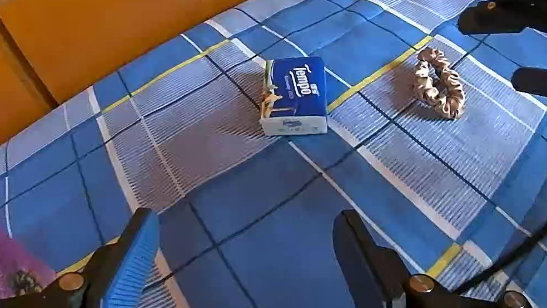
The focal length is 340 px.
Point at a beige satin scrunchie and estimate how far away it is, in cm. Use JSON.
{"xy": [452, 90], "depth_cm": 26.2}
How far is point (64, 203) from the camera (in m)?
0.28
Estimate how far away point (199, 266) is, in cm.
22.0
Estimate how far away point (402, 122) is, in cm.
26.4
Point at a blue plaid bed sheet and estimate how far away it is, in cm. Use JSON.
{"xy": [247, 180], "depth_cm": 26.0}
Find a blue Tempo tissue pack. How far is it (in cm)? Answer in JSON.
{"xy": [294, 97], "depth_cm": 27.5}
